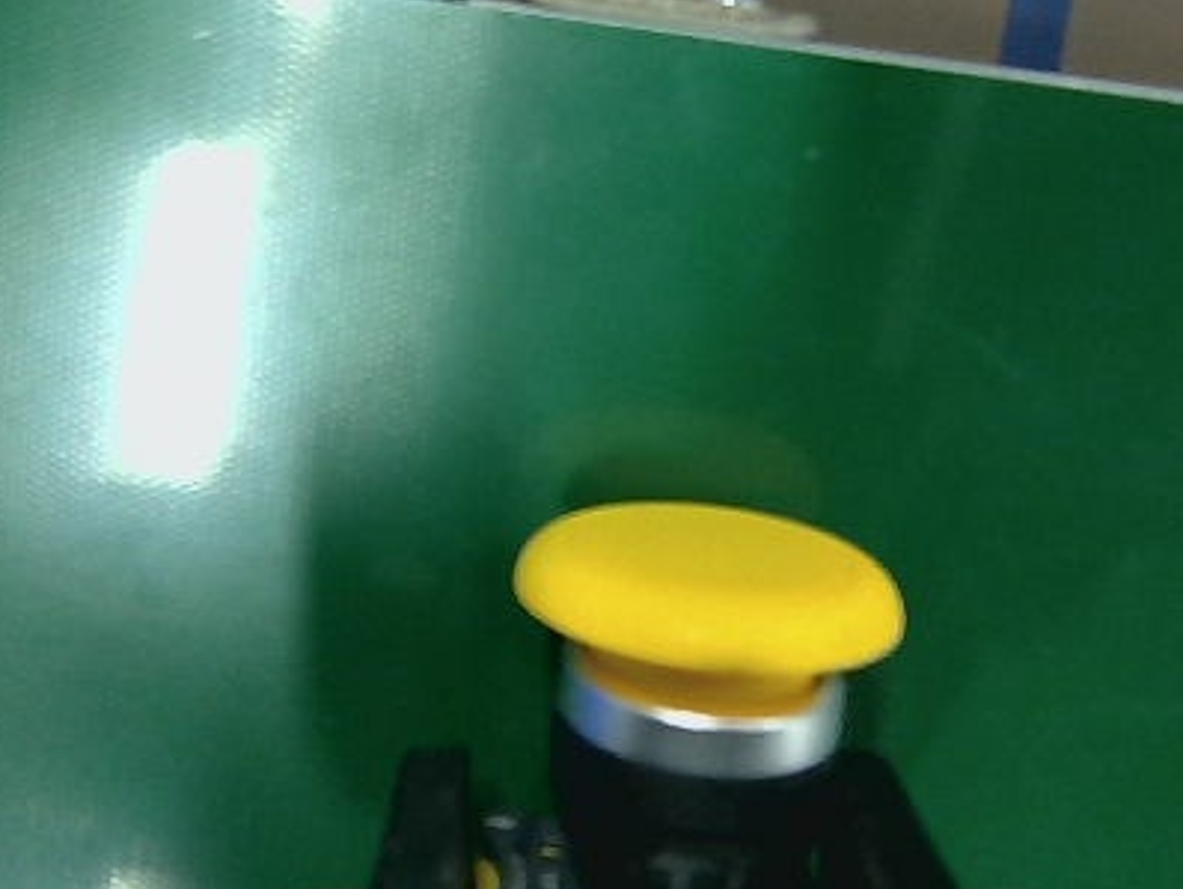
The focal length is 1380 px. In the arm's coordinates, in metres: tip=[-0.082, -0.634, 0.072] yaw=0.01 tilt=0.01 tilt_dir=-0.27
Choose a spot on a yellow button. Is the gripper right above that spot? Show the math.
Yellow button: pixel (759, 605)
Spot straight below the gripper: (664, 830)
Offset right in the picture ≈ 0.008 m
Offset up in the picture ≈ 0.033 m
Picture right, in the arm's axes = (cos(yaw), sin(yaw)) = (cos(0.01), sin(0.01)) = (1.000, 0.010)
Picture up, in the arm's axes = (-sin(yaw), cos(yaw)) = (-0.010, 1.000)
Move = offset right * picture right + offset up * picture up = 0.008 * (1.000, 0.010) + 0.033 * (-0.010, 1.000) = (0.008, 0.033) m
Goal = tip + move = (-0.082, -0.634) + (0.008, 0.033) = (-0.074, -0.601) m
Length of the move = sqrt(0.008^2 + 0.033^2) = 0.034 m
Lined up (within 0.02 m)? 0.034 >= 0.02, so no
